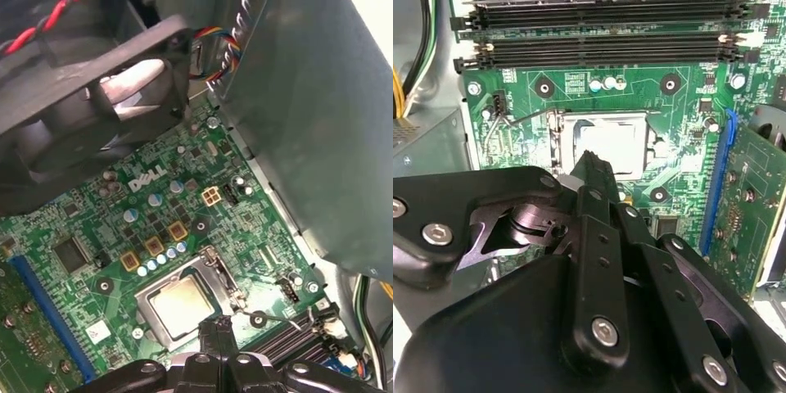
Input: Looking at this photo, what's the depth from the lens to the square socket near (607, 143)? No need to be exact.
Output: The depth is 21 centimeters.
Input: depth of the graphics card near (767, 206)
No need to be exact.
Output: The graphics card near (767, 206) sits about 16 centimeters away.
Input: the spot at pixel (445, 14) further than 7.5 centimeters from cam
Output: yes
